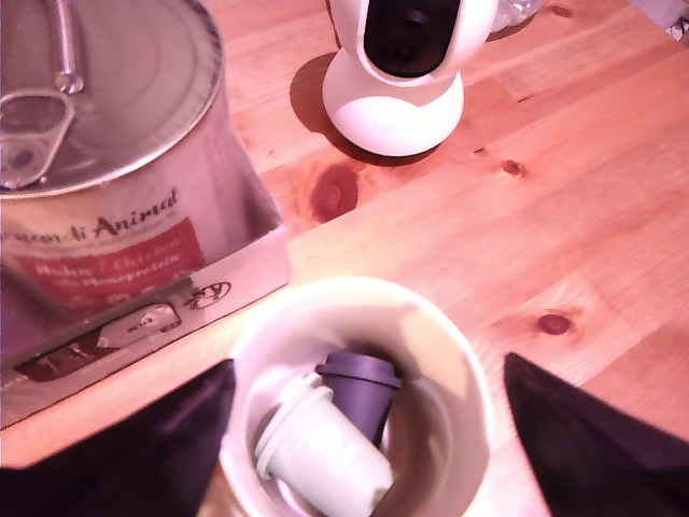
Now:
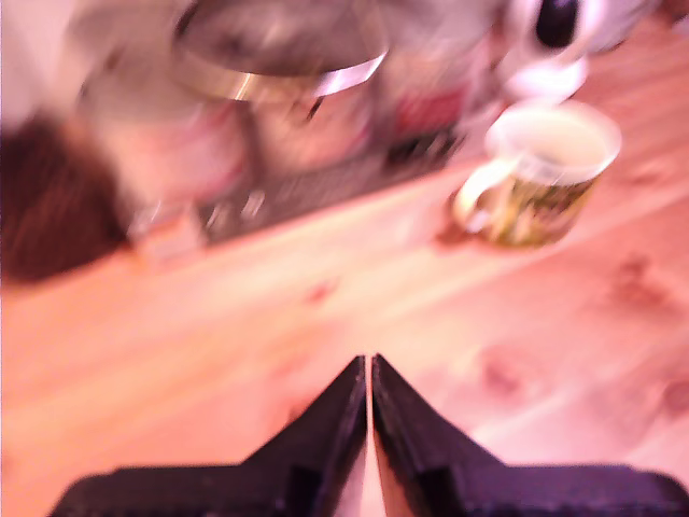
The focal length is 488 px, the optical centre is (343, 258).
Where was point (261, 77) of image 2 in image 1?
out of view
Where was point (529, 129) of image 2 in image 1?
[331, 315]
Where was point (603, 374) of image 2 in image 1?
out of view
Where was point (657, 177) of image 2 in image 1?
[569, 328]
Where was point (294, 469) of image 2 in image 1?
on the gripper
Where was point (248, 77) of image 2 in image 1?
out of view
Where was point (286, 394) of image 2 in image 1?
out of view
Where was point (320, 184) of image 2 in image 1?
out of view
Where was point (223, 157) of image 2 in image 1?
out of view
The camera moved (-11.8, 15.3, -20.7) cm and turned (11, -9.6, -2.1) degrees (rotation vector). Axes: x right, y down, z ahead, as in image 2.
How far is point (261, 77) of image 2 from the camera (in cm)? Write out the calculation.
In image 1: out of view, so can't triangulate
Depth by eye: about 30.3 cm
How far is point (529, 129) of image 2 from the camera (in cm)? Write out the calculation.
In image 1: (331, 315)
Lens distortion: small
Corrected for the turn = (331, 315) rotated by (-11, 9.6, 2.1) degrees = (411, 416)
Shift in y = 416 - 129 = 287 px
Pixels from centre = 416 - 258 = 158 px
Depth = (focal length * move down - pixels from centre * move ahead) / shift = (488 * 15.3 - 158 * (-20.7)) / 287 = (7466.4 - (-3270.6)) / 287 = 10737 / 287 = 37.4 cm
